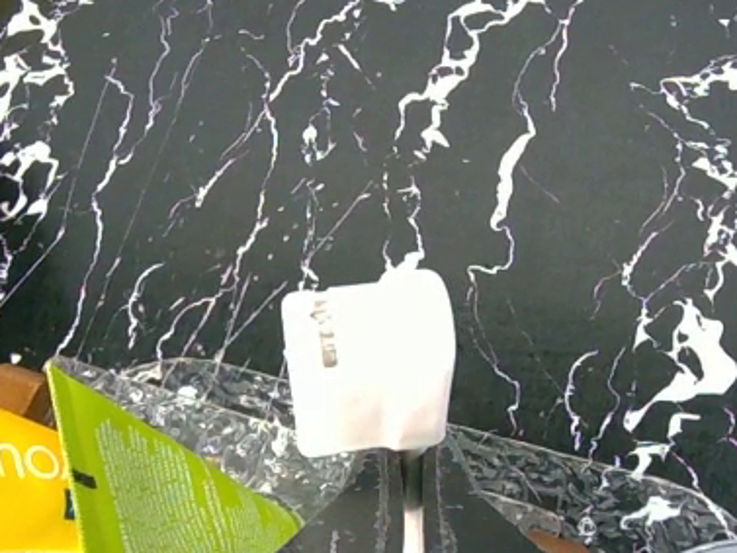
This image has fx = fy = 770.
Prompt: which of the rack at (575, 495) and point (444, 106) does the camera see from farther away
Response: Point (444, 106)

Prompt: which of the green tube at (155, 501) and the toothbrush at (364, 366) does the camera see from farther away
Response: The green tube

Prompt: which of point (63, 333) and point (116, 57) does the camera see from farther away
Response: Point (116, 57)

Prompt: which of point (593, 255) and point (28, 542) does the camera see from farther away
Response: Point (593, 255)

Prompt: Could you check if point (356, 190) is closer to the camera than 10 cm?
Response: No

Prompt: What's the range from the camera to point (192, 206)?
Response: Approx. 35.6 cm

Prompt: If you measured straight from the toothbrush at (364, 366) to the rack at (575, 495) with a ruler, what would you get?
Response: Approx. 20.2 cm

